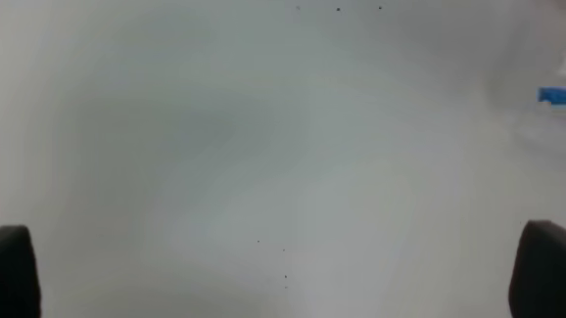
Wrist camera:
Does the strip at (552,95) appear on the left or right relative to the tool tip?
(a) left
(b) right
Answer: (b)
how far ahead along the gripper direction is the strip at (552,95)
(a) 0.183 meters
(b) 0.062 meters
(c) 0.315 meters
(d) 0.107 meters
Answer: (c)
